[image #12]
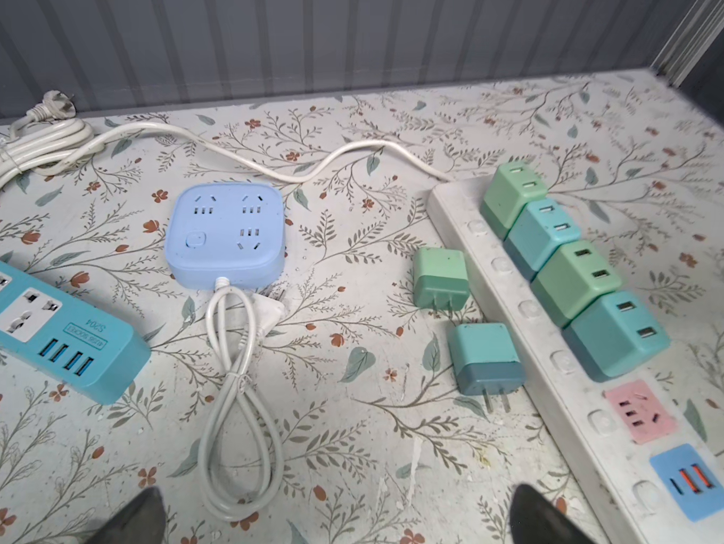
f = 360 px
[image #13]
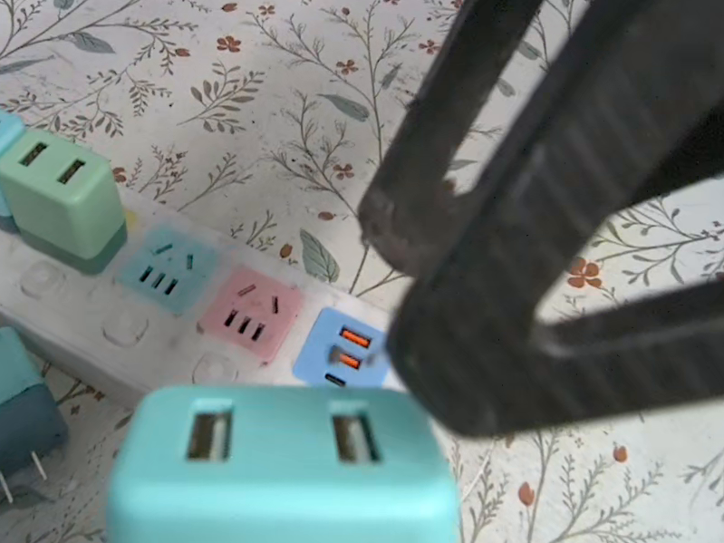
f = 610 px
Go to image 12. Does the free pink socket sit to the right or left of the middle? Right.
